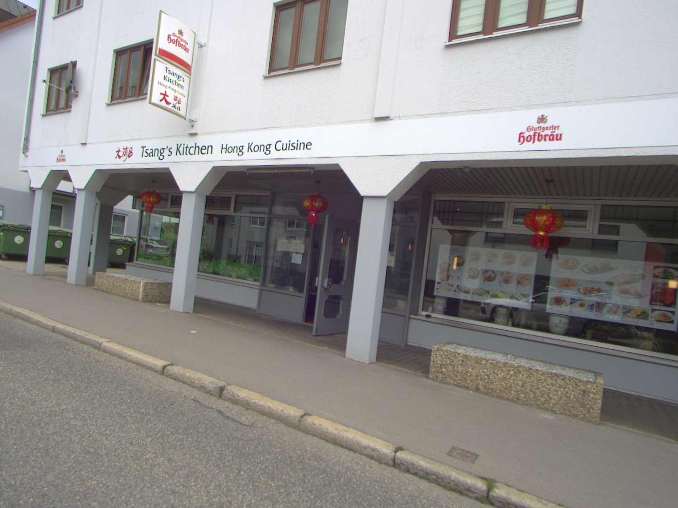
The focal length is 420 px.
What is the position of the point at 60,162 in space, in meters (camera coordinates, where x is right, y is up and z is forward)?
(-7.64, 2.42, 11.35)

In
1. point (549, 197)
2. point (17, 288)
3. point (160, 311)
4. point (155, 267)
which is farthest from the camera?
point (155, 267)

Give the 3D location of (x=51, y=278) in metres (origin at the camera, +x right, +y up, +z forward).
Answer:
(-8.23, -0.67, 11.72)

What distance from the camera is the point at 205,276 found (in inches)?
471

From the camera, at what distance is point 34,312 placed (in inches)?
270

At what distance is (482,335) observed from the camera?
776cm

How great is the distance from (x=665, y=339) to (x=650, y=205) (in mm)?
3129

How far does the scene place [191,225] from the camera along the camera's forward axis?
8.54 m

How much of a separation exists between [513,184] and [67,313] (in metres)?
8.21

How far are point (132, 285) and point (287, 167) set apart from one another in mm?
4792

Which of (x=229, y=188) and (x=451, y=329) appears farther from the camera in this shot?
(x=229, y=188)

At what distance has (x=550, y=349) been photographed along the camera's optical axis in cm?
719

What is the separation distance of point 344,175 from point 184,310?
4189mm

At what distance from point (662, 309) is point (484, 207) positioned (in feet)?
11.4

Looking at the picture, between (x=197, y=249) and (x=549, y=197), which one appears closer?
(x=549, y=197)

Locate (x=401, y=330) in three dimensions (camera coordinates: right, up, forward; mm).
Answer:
(1274, -1504, 8523)

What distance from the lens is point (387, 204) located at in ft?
20.7

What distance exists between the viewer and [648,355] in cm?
668

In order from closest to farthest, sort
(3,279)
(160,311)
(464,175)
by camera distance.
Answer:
(464,175) → (160,311) → (3,279)

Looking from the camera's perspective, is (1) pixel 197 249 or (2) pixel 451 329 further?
(1) pixel 197 249

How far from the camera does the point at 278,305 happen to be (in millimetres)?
10203

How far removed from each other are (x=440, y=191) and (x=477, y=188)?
0.86 meters

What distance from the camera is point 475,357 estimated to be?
5.51 m
